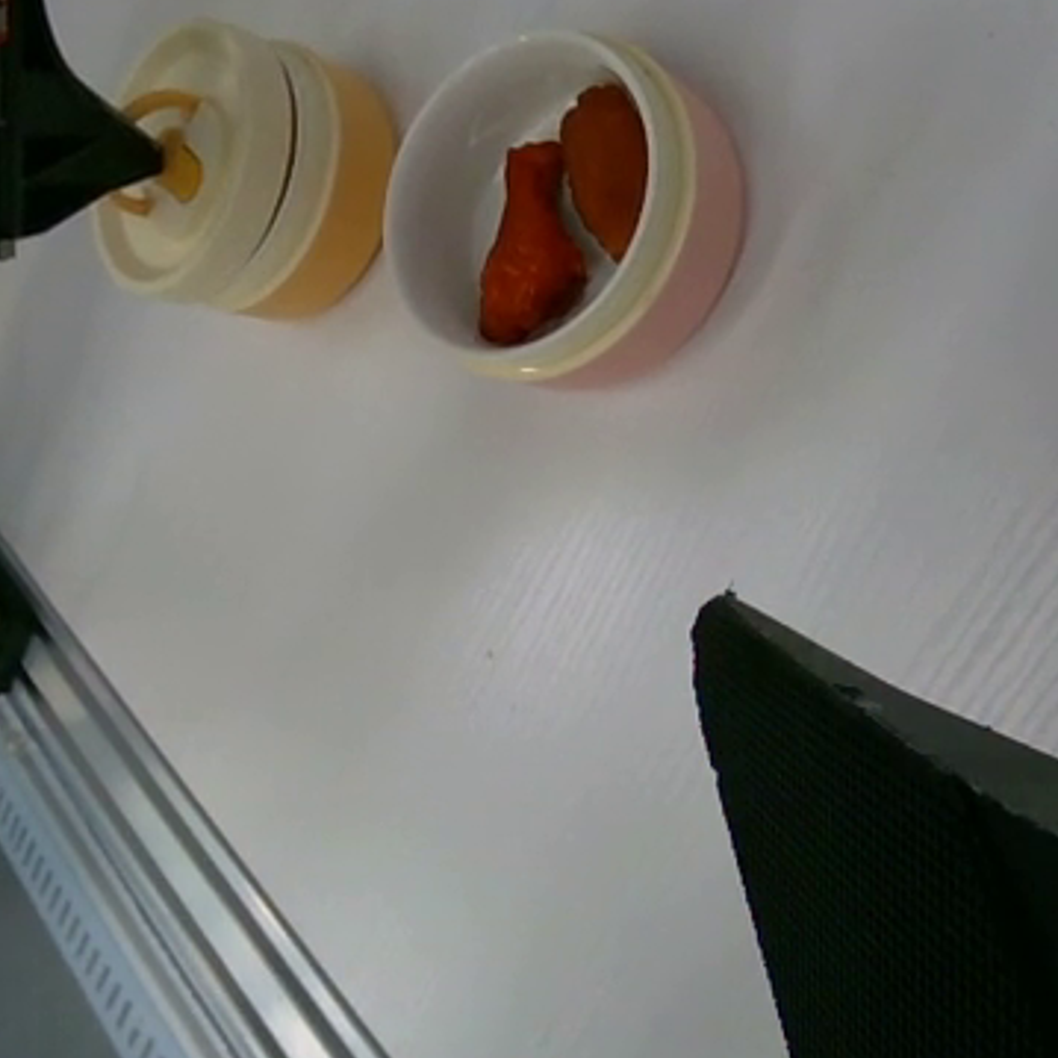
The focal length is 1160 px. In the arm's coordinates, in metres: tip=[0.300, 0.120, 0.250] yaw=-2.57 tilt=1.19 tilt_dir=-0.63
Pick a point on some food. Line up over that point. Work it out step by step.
Food: pixel (534, 263)
Going straight down, the gripper lands at: (921, 640)
Gap right in the image ~ -0.101 m
Gap up in the image ~ 0.124 m
Image right, in the arm's axes = (cos(yaw), sin(yaw)) = (cos(-2.57), sin(-2.57)) = (-0.841, -0.541)
Image up, in the arm's axes = (-sin(yaw), cos(yaw)) = (0.541, -0.841)
Move = gap right * image right + gap up * image up = -0.101 * (-0.841, -0.541) + 0.124 * (0.541, -0.841) = (0.152, -0.050) m
Target = tip + move = (0.300, 0.120) + (0.152, -0.050) = (0.452, 0.070) m
Length of the move = sqrt(0.152**2 + (-0.050)**2) = 0.160 m
Lined up to begin with (within 0.02 m)? 0.160 >= 0.02, so no
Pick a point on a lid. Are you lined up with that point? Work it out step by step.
Lid: pixel (207, 92)
Going straight down, the gripper lands at: (921, 640)
Gap right in the image ~ -0.238 m
Gap up in the image ~ 0.222 m
Image right, in the arm's axes = (cos(yaw), sin(yaw)) = (cos(-2.57), sin(-2.57)) = (-0.841, -0.541)
Image up, in the arm's axes = (-sin(yaw), cos(yaw)) = (0.541, -0.841)
Move = gap right * image right + gap up * image up = -0.238 * (-0.841, -0.541) + 0.222 * (0.541, -0.841) = (0.320, -0.058) m
Target = tip + move = (0.300, 0.120) + (0.320, -0.058) = (0.620, 0.062) m
Length of the move = sqrt(0.320**2 + (-0.058)**2) = 0.325 m
Lined up (within 0.02 m)? 0.325 >= 0.02, so no
